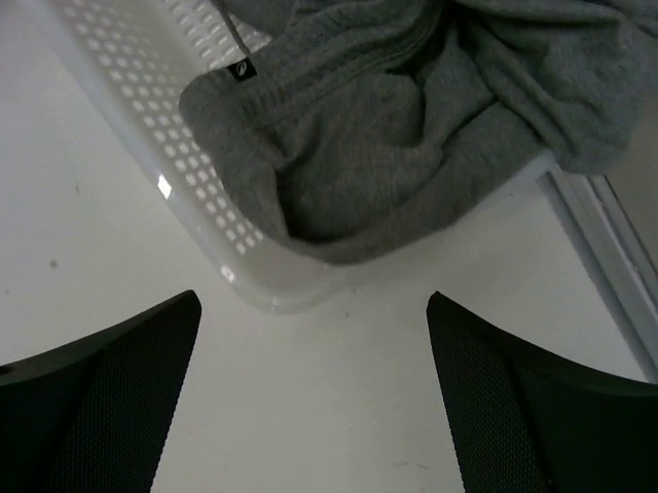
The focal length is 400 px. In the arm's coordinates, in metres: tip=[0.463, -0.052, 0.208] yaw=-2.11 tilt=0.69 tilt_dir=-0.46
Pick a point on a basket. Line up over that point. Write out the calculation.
Basket: at (154, 113)
Where the gripper would land: (325, 261)
Gap right in the image ≈ -0.107 m
Gap up in the image ≈ 0.079 m
Image right, in the arm's axes = (cos(yaw), sin(yaw)) = (cos(-2.11), sin(-2.11)) = (-0.513, -0.858)
Image up, in the arm's axes = (-sin(yaw), cos(yaw)) = (0.858, -0.513)
Move = gap right · image right + gap up · image up = -0.107 · (-0.513, -0.858) + 0.079 · (0.858, -0.513) = (0.123, 0.051) m
Goal = tip + move = (0.463, -0.052) + (0.123, 0.051) = (0.586, -0.001) m
Length of the move = √(0.123² + 0.051²) = 0.133 m
Lined up before the move (within 0.02 m)? 0.133 ≥ 0.02, so no
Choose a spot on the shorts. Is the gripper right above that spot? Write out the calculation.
Shorts: at (379, 135)
Where the gripper would land: (325, 261)
Gap right in the image ≈ 0.028 m
Gap up in the image ≈ 0.067 m
Image right, in the arm's axes = (cos(yaw), sin(yaw)) = (cos(-2.11), sin(-2.11)) = (-0.513, -0.858)
Image up, in the arm's axes = (-sin(yaw), cos(yaw)) = (0.858, -0.513)
Move = gap right · image right + gap up · image up = 0.028 · (-0.513, -0.858) + 0.067 · (0.858, -0.513) = (0.043, -0.058) m
Goal = tip + move = (0.463, -0.052) + (0.043, -0.058) = (0.506, -0.110) m
Length of the move = √(0.043² + (-0.058)²) = 0.072 m
Lined up (within 0.02 m)? 0.072 ≥ 0.02, so no
